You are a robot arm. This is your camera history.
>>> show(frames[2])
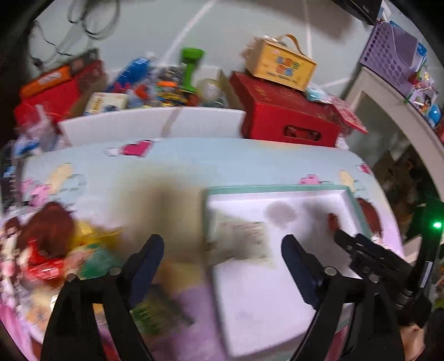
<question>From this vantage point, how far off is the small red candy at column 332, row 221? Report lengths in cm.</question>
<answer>24.9 centimeters</answer>
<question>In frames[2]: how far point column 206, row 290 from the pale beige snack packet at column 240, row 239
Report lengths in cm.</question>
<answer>7.3 centimeters</answer>
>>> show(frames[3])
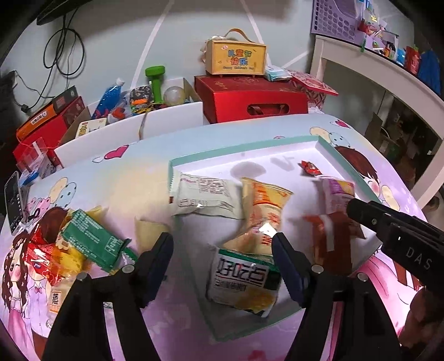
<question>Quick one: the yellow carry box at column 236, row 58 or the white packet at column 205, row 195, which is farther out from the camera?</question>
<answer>the yellow carry box</answer>
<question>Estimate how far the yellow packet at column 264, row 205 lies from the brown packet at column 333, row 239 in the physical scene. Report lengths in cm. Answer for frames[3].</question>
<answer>9.0 centimeters</answer>
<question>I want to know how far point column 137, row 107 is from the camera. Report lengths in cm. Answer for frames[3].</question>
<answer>46.6 centimeters</answer>
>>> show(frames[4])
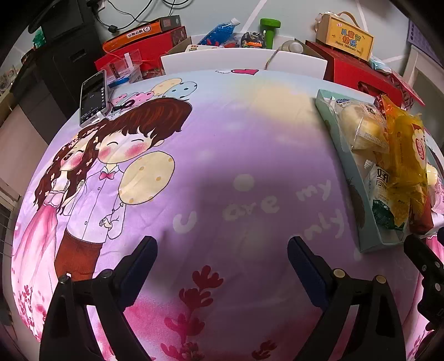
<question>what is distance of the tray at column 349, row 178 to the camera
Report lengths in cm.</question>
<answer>14.0 centimeters</answer>
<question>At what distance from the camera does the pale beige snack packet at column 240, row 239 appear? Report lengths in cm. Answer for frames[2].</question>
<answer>18.4 centimeters</answer>
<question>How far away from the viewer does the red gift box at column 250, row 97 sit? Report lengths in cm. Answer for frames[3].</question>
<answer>41.6 centimeters</answer>
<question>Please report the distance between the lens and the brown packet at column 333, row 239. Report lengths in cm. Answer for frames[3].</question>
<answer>15.4 centimeters</answer>
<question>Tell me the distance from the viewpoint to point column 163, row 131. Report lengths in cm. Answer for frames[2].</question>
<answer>31.5 centimeters</answer>
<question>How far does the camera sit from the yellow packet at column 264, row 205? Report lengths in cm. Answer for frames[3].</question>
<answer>17.0 centimeters</answer>
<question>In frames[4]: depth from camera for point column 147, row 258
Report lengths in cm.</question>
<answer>9.4 centimeters</answer>
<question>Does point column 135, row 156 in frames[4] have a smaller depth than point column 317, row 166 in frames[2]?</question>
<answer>yes</answer>
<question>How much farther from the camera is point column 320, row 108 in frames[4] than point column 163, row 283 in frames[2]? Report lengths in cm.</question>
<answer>4.0 centimeters</answer>
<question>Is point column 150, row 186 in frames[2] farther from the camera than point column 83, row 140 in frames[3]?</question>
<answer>no</answer>
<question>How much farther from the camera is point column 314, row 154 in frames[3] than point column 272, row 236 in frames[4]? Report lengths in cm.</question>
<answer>16.8 centimeters</answer>
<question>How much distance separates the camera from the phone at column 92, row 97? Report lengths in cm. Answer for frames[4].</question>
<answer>25.4 centimeters</answer>
